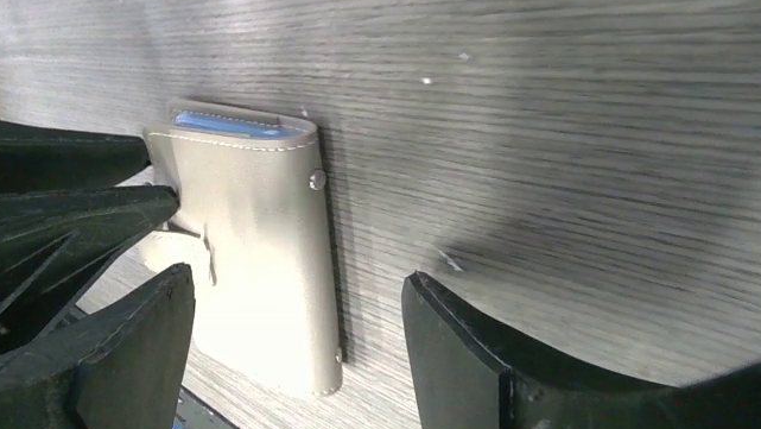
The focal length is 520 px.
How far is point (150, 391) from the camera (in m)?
0.10
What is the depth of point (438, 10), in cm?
11.6
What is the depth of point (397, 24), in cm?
12.5
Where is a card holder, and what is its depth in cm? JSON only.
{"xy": [236, 159], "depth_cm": 16.5}
